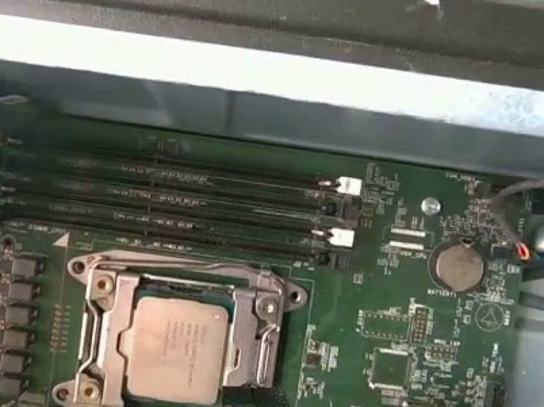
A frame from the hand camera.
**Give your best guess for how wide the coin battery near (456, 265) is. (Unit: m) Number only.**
0.022

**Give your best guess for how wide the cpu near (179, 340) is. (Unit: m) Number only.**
0.045

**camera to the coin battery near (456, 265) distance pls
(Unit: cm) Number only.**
22.7

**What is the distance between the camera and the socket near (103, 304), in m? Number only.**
0.231

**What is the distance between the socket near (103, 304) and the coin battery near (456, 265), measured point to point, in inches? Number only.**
6.0

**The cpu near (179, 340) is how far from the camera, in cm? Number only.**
22.6

